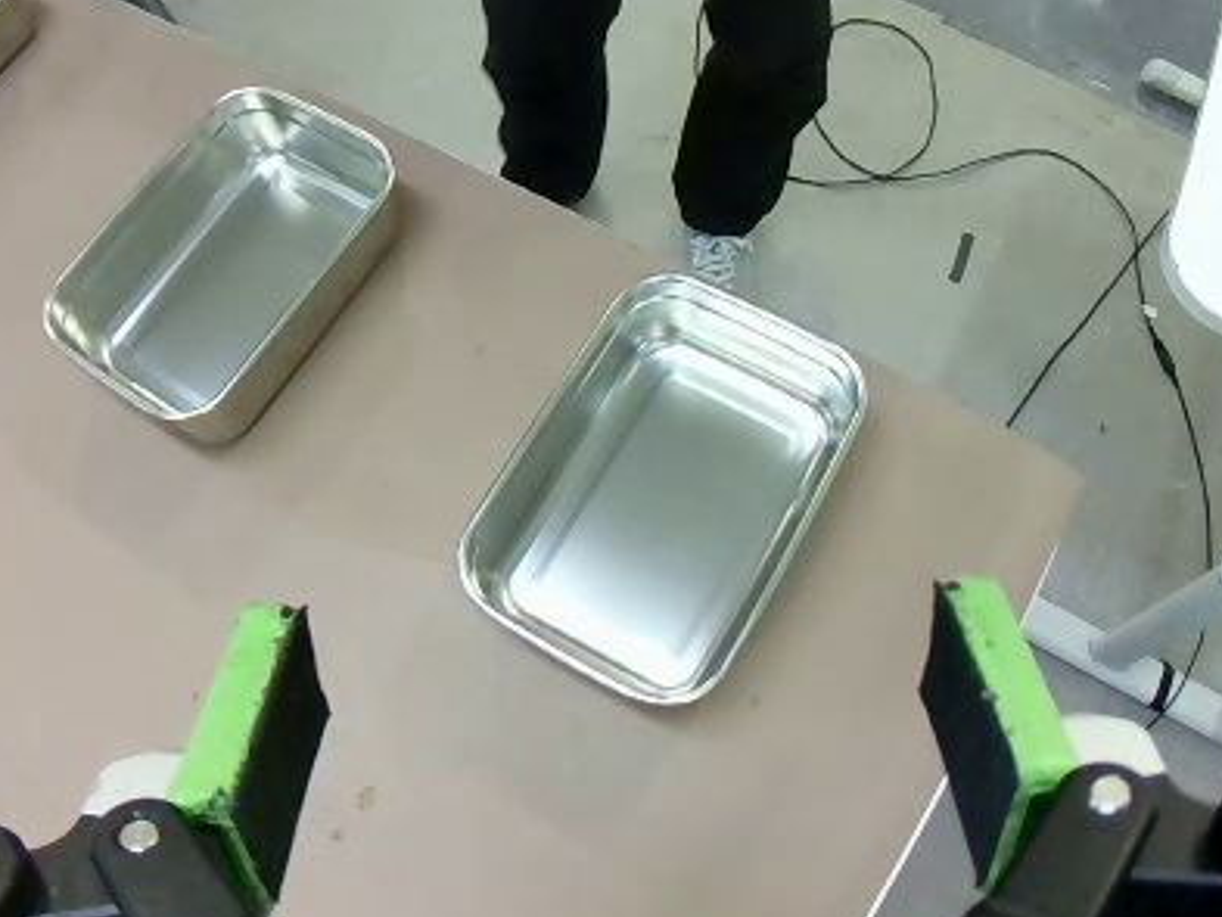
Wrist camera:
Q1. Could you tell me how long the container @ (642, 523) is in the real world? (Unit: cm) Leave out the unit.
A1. 19.0

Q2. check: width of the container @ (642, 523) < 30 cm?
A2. yes

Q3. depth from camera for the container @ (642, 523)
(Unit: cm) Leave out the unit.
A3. 53.7

